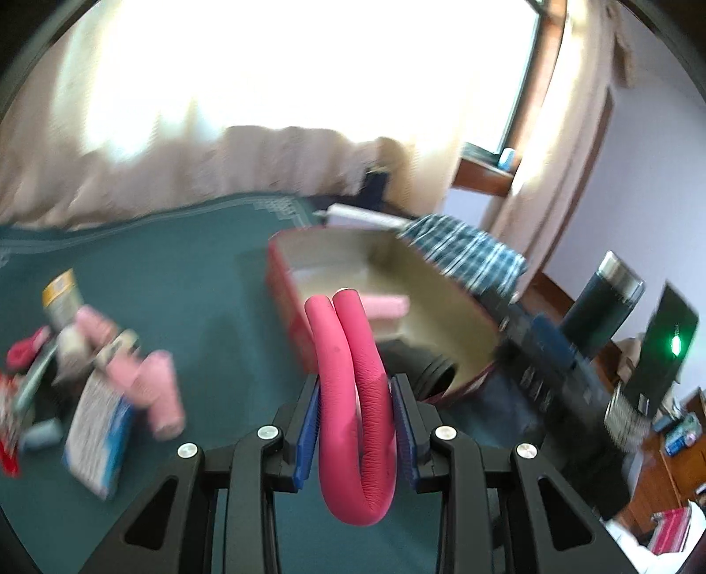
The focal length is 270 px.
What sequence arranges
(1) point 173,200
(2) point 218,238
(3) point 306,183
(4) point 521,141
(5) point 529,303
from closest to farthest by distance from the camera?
1. (2) point 218,238
2. (1) point 173,200
3. (3) point 306,183
4. (4) point 521,141
5. (5) point 529,303

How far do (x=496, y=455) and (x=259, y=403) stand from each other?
19.3 centimetres

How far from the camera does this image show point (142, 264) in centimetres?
29.2

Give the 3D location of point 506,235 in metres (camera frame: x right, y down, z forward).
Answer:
(0.663, -0.334, 1.048)

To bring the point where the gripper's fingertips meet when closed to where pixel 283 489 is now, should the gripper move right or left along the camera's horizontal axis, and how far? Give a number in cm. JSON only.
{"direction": "left", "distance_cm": 2.1}

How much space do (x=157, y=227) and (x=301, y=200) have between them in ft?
0.926

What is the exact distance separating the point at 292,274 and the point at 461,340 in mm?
224

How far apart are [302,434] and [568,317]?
33.5 cm

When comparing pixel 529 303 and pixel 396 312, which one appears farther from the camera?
pixel 529 303

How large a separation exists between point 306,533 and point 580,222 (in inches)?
103.19

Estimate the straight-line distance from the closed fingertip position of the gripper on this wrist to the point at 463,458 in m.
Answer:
0.074

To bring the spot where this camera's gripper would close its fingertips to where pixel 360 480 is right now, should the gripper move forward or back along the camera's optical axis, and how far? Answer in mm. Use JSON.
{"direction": "back", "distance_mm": 44}

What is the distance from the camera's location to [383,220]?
0.485 m

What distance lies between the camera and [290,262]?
0.340 metres

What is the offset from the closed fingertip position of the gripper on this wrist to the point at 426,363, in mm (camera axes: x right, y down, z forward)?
(56, 8, 82)

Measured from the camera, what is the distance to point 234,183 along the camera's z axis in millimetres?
464

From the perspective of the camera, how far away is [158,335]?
22.7 cm

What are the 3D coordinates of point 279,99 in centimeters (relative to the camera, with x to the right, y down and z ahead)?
(-14.6, -39.5, 38.1)

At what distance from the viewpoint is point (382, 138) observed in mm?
555

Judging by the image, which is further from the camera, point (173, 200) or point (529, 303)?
point (529, 303)

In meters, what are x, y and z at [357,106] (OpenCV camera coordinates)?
(-0.001, -0.435, 0.461)

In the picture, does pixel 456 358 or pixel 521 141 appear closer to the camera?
pixel 456 358

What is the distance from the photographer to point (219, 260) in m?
0.335

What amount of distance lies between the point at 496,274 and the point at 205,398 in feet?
1.235

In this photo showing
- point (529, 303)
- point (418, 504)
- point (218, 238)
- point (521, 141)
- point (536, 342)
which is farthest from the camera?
point (529, 303)

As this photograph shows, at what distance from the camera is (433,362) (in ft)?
0.696

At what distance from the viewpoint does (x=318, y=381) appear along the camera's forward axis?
0.109 m
